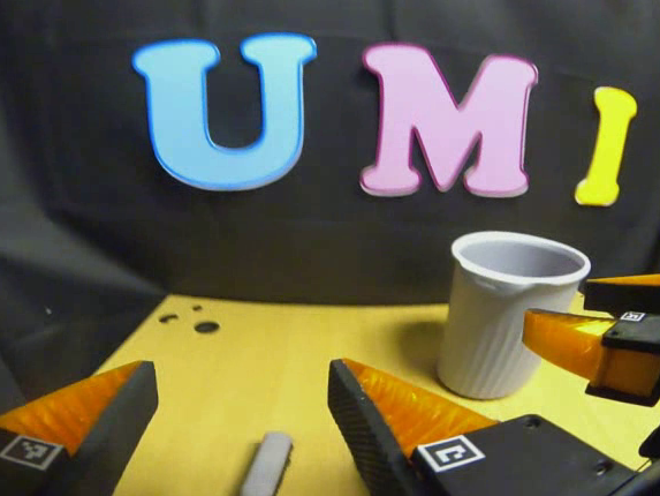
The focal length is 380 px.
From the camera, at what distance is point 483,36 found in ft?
1.40

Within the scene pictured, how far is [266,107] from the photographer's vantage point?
0.46 m

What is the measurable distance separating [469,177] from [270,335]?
0.41m

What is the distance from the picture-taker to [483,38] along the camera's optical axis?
16.93 inches

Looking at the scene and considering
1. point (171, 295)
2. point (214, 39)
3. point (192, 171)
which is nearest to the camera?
point (214, 39)

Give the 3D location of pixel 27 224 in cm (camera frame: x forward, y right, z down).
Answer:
(45.6, -49.2, -2.8)

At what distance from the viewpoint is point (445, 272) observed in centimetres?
62.2

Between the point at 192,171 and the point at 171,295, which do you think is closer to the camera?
the point at 192,171

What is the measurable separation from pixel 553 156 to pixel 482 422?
0.59 m

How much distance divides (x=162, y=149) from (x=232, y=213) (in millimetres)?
152

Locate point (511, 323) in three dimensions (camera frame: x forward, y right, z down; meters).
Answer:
(0.357, 0.199, 0.096)

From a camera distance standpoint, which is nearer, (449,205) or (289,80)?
(289,80)

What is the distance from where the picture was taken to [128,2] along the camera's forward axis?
34.2 centimetres

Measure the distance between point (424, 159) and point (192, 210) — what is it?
14.13 inches

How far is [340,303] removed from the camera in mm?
643

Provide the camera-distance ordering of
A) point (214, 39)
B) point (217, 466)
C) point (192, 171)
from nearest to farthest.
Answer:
point (217, 466)
point (214, 39)
point (192, 171)

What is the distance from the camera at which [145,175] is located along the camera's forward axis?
1.594 ft

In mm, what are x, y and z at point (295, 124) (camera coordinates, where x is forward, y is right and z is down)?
(473, -43, -190)

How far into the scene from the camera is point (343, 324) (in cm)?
60.1

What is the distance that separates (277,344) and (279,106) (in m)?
0.39

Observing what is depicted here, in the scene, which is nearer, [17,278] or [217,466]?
[217,466]

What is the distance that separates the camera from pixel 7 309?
0.43 meters

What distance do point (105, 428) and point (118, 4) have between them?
22.08 inches
